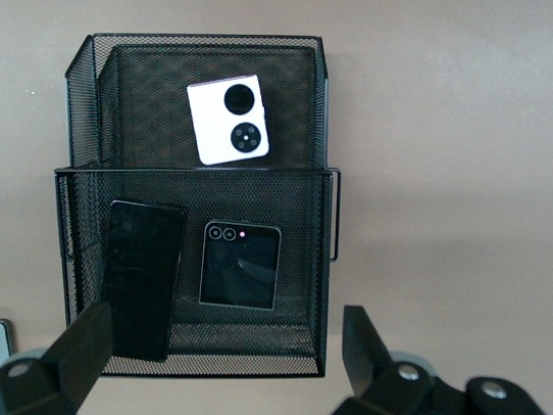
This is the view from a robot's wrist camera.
**Question:** Need the phone at (146, 231)'s length. I need it in metres.
**Answer:** 0.152

**Question:** Width across the phone at (146, 231), please. I need it in metres.
**Answer:** 0.069

**Question:** How far does the camera sit from the phone at (146, 231)? I need it in metres.
**Answer:** 0.373

